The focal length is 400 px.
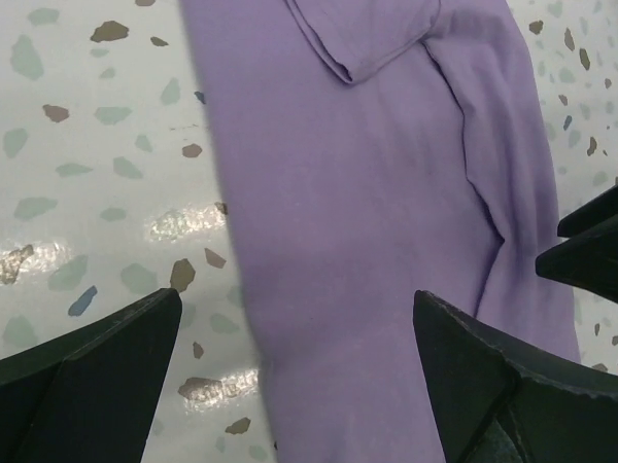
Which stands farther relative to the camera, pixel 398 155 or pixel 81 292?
pixel 398 155

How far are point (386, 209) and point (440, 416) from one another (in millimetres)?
153

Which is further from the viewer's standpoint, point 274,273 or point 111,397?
point 274,273

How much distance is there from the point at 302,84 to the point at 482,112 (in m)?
0.138

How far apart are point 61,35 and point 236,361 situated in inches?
7.45

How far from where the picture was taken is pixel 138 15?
21.7 centimetres

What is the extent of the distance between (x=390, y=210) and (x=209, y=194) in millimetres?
112

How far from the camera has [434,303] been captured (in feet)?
0.414

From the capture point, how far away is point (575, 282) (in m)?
0.217

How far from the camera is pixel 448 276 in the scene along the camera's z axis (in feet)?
0.867

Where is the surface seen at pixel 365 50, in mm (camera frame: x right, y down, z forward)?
(36, -115, 255)

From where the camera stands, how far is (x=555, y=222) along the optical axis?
11.64 inches

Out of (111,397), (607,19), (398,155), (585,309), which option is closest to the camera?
(111,397)

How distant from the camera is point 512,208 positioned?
286mm

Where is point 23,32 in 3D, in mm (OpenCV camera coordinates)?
(-139, -97, 197)

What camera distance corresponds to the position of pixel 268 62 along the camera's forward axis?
0.781 ft

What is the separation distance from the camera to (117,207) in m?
0.203

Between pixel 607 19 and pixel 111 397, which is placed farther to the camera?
pixel 607 19

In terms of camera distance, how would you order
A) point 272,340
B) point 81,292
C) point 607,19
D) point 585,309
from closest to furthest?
point 81,292, point 272,340, point 585,309, point 607,19

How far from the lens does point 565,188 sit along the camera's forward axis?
0.323m

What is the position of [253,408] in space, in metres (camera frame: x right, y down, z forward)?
(-0.030, 0.095, 0.215)

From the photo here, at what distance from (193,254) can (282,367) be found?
7.8cm

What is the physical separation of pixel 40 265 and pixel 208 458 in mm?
125
